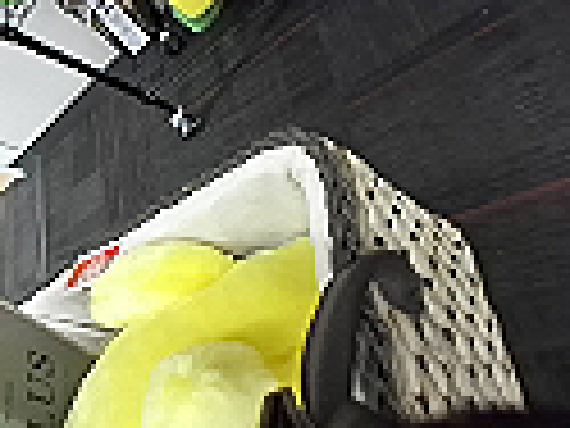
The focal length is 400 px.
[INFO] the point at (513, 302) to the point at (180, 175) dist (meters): 0.932
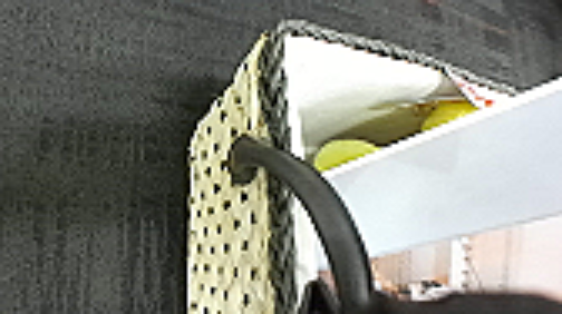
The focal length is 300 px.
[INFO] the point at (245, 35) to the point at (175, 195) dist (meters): 0.236
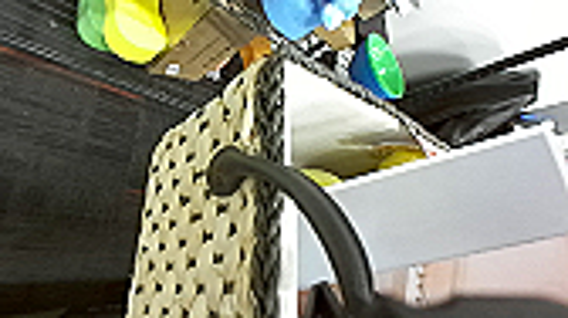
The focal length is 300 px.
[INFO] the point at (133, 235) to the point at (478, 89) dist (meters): 1.163
